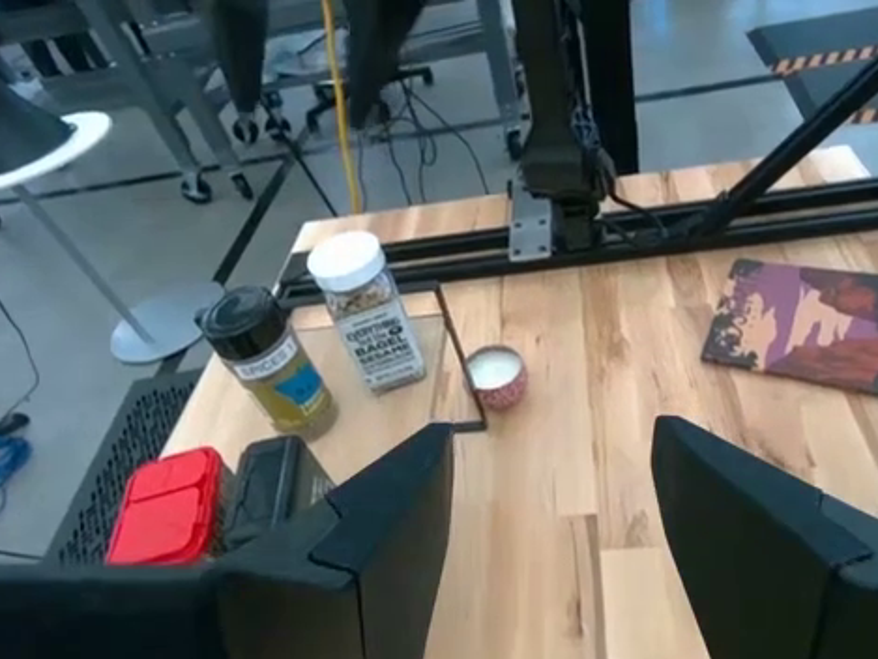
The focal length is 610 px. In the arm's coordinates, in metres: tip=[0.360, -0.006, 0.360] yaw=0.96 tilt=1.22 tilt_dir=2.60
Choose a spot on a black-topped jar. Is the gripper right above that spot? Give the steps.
Black-topped jar: pixel (244, 321)
Going straight down, the gripper lands: below the picture
Gap right in the picture ≈ -0.182 m
Gap up in the picture ≈ 0.199 m
Picture right, in the arm's axes = (cos(yaw), sin(yaw)) = (cos(0.96), sin(0.96)) = (0.574, 0.819)
Picture up, in the arm's axes = (-sin(yaw), cos(yaw)) = (-0.819, 0.574)
Move = gap right × picture right + gap up × picture up = -0.182 × (0.574, 0.819) + 0.199 × (-0.819, 0.574) = (-0.267, -0.035) m
Goal = tip + move = (0.360, -0.006) + (-0.267, -0.035) = (0.093, -0.041) m
Length of the move = √((-0.267)² + (-0.035)²) = 0.269 m
Lined up (within 0.02 m)? 0.269 ≥ 0.02, so no
